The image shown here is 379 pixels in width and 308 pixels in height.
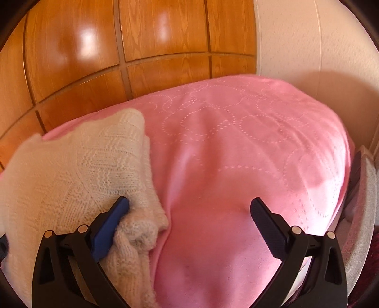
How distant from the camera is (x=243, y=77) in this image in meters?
0.534

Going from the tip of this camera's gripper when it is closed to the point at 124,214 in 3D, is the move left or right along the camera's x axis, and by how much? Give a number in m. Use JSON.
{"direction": "left", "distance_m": 0.050}

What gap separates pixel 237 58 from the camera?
0.619m

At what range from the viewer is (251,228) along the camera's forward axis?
0.110 meters

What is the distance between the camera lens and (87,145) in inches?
4.92

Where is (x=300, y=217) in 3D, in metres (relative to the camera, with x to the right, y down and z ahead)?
(0.121, 0.065, 0.111)

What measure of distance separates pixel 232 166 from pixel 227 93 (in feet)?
1.004

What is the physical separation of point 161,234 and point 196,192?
0.182 ft

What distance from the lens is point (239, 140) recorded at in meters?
0.206

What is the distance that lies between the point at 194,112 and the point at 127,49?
0.377m

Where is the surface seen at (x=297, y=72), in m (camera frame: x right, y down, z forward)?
(0.594, -0.462, 0.520)

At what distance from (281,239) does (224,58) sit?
0.765 meters

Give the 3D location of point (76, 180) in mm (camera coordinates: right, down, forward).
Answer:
(-103, 21, 103)

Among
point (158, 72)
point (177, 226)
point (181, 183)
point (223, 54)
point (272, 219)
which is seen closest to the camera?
point (272, 219)

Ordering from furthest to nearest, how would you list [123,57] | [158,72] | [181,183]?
[158,72] > [123,57] > [181,183]

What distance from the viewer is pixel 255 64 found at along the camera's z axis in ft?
2.289

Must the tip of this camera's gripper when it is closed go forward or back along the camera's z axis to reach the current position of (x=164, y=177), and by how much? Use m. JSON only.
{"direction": "forward", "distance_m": 0.034}

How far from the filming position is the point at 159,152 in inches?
7.86

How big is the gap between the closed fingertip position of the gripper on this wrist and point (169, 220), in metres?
0.028

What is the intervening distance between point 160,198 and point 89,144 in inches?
3.74

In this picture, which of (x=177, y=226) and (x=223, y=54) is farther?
(x=223, y=54)

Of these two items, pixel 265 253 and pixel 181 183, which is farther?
pixel 181 183

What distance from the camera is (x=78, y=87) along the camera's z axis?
356 millimetres

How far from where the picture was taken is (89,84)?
374 millimetres

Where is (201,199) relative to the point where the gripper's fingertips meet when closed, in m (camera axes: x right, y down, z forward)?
(0.012, 0.004, 0.010)
